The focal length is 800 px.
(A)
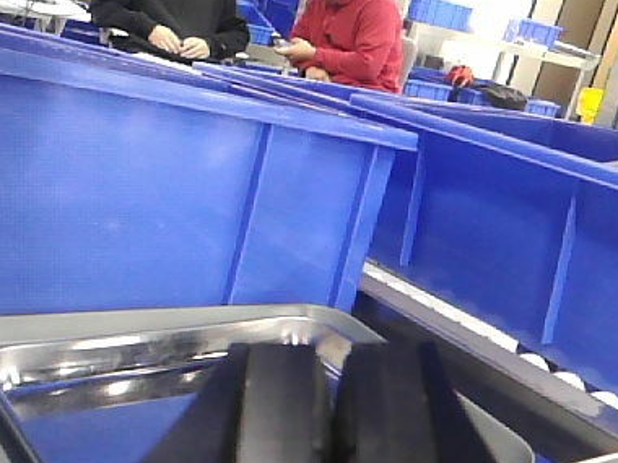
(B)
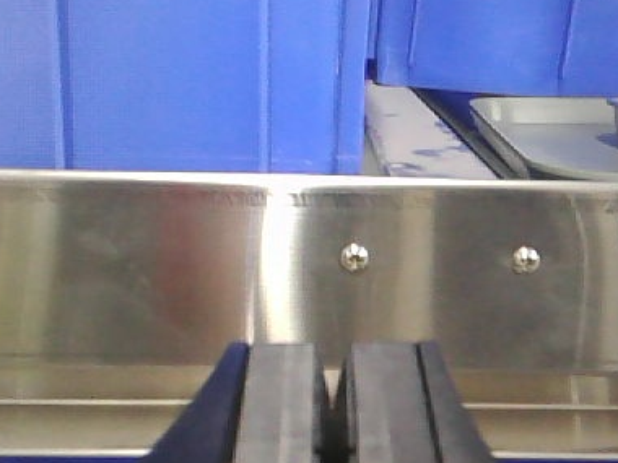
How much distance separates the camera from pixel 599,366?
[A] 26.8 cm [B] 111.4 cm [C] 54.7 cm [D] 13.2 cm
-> A
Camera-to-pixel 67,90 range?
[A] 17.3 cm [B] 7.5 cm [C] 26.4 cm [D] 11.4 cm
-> C
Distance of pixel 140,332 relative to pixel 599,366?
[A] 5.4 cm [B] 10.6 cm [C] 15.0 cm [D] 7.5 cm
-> C
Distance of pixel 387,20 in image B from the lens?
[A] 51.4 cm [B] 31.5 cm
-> A
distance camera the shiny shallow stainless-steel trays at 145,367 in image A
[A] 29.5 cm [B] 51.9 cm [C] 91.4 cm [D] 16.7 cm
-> B
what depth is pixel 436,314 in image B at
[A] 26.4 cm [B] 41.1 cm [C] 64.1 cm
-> A
